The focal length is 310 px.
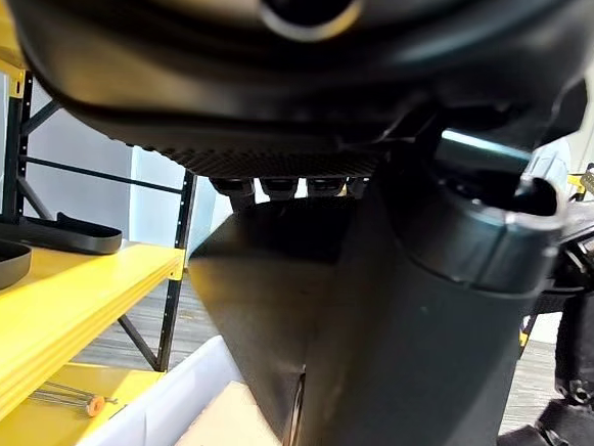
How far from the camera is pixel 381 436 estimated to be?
6.3cm

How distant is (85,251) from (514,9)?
0.76 meters

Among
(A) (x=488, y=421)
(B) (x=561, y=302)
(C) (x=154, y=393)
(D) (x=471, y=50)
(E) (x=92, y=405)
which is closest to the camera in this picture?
(D) (x=471, y=50)

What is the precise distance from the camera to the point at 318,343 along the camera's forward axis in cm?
7.6

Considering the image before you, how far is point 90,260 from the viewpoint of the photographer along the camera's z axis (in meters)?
0.60

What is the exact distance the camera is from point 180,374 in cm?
48.8

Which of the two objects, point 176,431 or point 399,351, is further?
point 176,431

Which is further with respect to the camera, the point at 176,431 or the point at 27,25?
the point at 176,431

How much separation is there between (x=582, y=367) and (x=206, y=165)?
20.9 centimetres

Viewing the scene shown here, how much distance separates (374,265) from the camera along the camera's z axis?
0.200 feet

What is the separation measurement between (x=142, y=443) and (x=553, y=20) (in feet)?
1.74

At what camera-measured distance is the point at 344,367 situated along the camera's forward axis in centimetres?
6.6

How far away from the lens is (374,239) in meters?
0.06

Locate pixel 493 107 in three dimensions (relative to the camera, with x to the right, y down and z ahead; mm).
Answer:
(33, -19, 52)

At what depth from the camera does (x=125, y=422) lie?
0.37 meters

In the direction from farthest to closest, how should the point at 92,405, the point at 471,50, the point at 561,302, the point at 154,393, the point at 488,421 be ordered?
the point at 92,405, the point at 154,393, the point at 561,302, the point at 488,421, the point at 471,50

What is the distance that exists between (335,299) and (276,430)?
60 mm

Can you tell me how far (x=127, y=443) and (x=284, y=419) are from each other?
1.315ft

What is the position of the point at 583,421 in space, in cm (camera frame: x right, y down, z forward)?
(15.0, 10.4, 15.0)

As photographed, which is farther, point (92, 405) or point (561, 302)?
point (92, 405)

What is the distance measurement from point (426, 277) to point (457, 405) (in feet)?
0.10

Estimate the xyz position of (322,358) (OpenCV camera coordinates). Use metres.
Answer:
(0.006, 0.033, 0.073)

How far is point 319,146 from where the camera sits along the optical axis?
0.06 m
